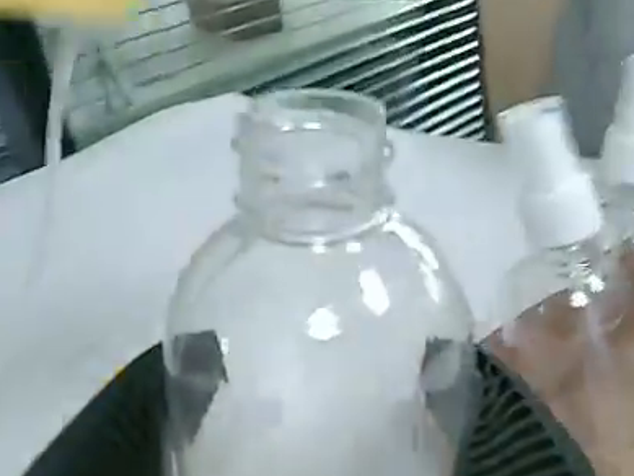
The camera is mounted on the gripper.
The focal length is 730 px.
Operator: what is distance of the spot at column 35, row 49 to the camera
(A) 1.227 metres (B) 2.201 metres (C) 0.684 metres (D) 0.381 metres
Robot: C
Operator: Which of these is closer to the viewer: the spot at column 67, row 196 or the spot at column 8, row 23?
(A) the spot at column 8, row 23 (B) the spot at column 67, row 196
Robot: B
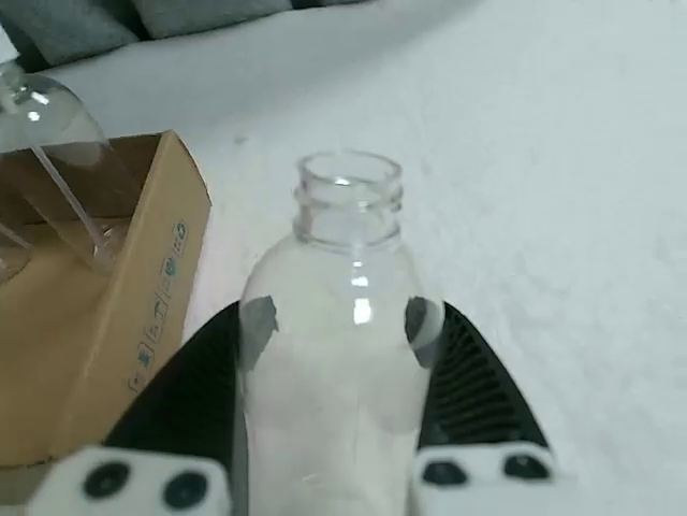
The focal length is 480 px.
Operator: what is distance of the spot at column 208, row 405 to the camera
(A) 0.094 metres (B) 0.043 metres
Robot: A
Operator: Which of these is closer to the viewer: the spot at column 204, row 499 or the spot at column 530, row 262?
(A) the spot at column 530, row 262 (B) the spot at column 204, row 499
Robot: B
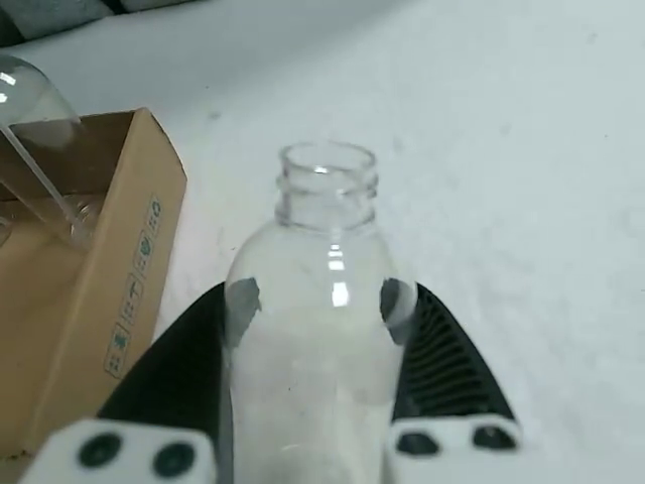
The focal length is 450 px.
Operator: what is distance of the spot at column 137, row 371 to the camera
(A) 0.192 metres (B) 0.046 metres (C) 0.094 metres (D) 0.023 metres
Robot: C
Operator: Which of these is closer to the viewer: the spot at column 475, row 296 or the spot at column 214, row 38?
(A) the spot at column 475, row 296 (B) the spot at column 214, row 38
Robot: A
